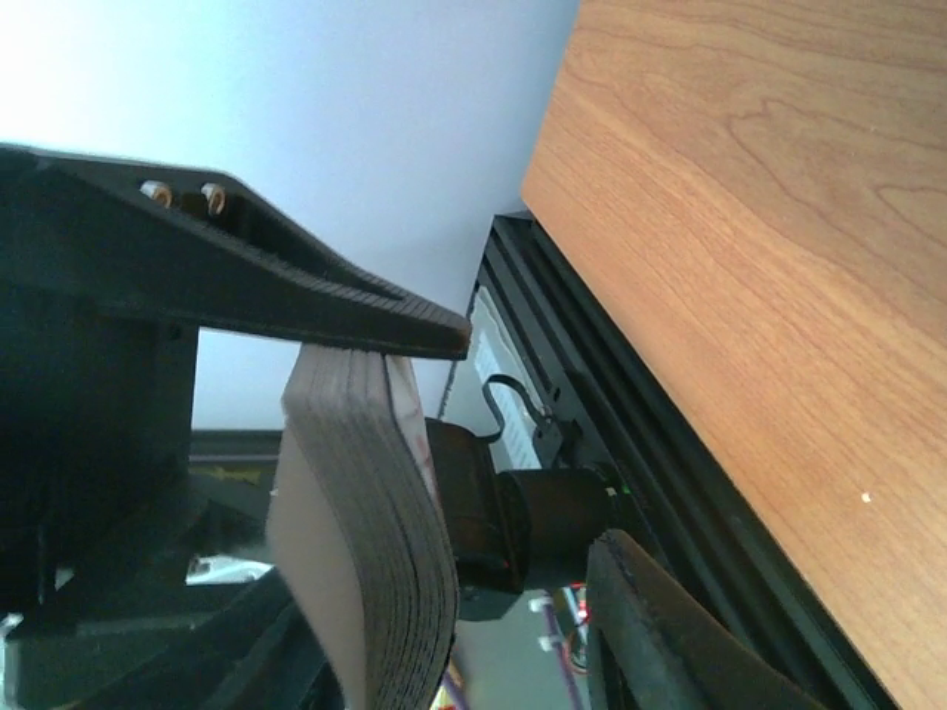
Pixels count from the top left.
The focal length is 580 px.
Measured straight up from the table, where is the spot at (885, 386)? 0.0 centimeters
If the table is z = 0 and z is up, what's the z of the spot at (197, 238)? 19.9 centimeters
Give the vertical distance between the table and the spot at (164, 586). 20.5 centimeters
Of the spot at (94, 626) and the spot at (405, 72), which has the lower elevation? the spot at (405, 72)
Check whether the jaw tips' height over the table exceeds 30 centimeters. no
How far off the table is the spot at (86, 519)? 22.2 centimeters
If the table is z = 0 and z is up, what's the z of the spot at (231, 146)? 22.2 centimeters
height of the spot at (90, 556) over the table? 22.2 centimeters
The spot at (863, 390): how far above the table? 0.0 centimeters
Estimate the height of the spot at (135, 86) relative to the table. 28.5 centimeters
